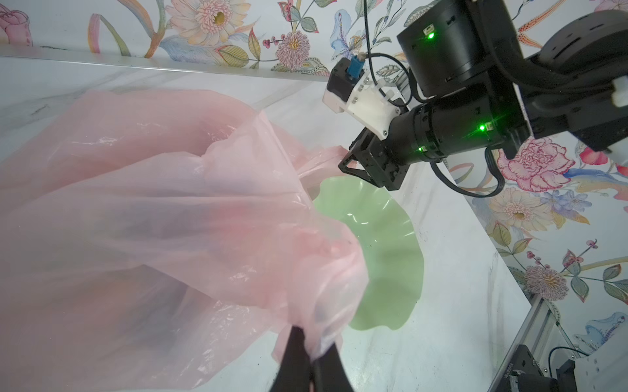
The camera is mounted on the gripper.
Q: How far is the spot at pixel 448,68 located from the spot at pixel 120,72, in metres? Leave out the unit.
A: 0.457
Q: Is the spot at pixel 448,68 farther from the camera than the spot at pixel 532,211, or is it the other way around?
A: spot at pixel 532,211
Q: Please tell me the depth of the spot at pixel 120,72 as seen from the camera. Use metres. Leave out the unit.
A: 0.350
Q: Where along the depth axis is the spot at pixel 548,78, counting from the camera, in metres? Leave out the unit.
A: 0.153
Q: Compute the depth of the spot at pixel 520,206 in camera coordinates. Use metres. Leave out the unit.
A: 0.618
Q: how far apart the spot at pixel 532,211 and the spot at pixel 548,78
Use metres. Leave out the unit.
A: 0.641
